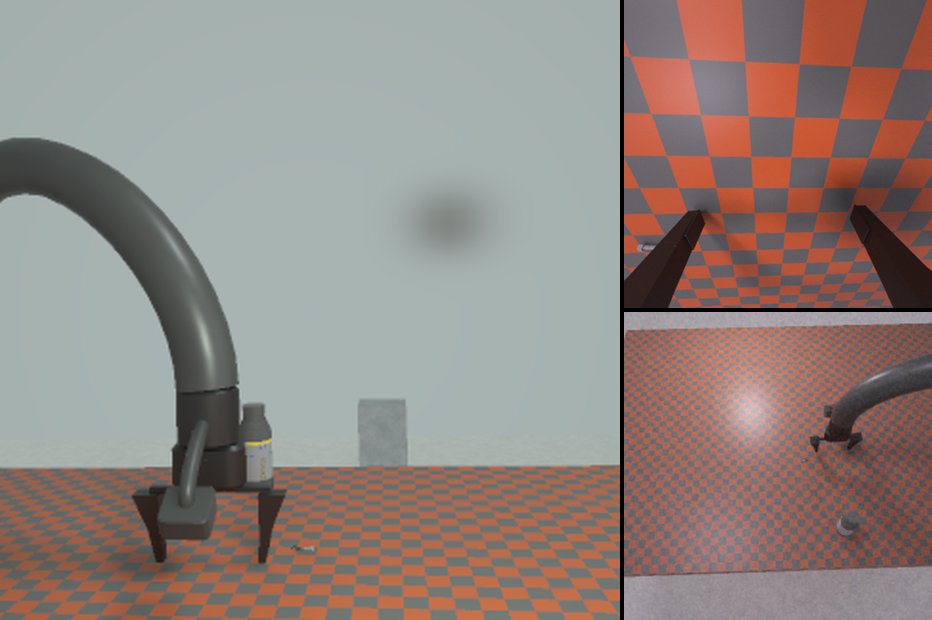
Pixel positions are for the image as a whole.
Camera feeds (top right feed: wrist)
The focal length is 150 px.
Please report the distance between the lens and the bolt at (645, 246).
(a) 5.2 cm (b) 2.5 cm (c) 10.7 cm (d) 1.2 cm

c

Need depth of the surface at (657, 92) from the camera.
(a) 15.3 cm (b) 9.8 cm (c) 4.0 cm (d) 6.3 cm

d

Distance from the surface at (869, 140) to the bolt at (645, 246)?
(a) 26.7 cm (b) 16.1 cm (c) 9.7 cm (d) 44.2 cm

b

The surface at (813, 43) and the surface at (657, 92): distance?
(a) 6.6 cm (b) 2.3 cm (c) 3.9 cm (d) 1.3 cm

a

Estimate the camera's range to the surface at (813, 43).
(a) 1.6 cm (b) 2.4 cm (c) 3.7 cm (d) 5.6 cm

d

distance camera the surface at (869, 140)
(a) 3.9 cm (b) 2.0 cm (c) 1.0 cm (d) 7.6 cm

d

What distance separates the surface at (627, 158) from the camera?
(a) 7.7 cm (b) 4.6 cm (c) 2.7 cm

a

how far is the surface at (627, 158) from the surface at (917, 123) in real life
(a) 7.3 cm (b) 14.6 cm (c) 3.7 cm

b

